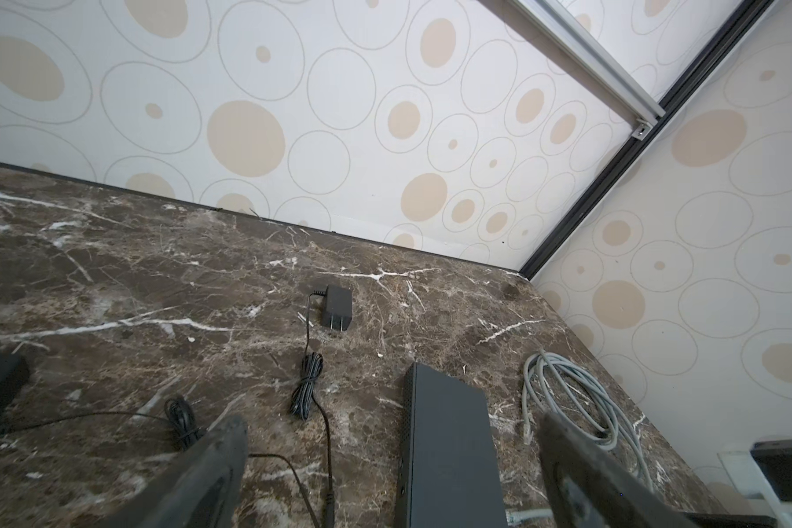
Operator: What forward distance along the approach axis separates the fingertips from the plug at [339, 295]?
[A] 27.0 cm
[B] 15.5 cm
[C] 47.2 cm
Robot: A
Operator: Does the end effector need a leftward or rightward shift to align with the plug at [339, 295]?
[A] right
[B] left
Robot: B
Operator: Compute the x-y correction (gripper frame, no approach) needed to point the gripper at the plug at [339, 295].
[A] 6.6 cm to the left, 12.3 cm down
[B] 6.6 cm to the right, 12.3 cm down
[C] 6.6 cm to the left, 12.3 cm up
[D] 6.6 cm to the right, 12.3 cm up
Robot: A
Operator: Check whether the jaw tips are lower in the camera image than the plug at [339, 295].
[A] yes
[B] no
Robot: A
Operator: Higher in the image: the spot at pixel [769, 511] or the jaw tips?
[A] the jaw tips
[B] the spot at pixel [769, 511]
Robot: A
